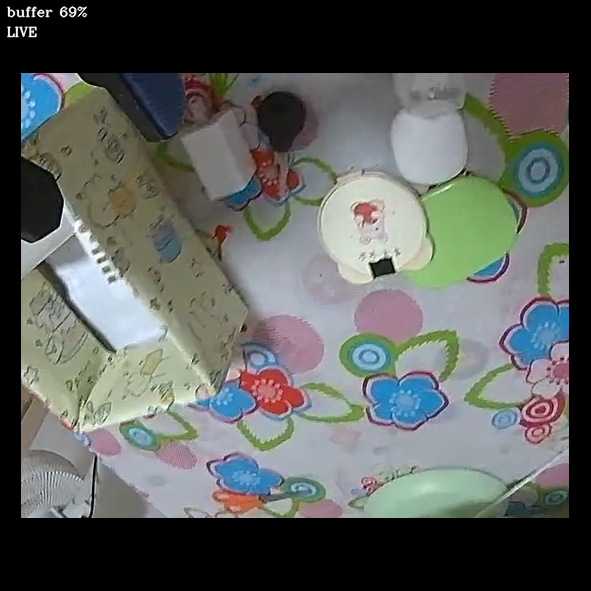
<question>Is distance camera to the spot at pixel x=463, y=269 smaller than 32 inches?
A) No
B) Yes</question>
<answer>B)</answer>
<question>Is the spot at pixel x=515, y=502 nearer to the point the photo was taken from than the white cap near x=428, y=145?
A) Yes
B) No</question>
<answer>B)</answer>
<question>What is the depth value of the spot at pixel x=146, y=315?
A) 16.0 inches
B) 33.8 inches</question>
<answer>A)</answer>
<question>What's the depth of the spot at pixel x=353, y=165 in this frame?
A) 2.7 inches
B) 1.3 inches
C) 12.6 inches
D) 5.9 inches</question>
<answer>C)</answer>
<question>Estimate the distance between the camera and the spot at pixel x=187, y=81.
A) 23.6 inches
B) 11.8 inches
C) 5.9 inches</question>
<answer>B)</answer>
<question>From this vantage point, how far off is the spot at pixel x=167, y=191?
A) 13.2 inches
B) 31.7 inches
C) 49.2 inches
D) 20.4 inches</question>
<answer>A)</answer>
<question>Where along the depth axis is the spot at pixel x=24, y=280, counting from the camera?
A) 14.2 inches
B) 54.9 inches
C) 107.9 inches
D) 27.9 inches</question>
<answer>A)</answer>
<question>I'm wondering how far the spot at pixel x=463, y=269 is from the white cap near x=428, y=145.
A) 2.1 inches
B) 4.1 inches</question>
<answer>B)</answer>
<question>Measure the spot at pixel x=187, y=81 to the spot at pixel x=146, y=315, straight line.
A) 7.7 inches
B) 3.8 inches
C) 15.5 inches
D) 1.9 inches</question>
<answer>A)</answer>
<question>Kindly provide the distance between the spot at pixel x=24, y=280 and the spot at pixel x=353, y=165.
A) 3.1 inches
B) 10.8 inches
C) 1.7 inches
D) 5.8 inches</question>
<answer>B)</answer>
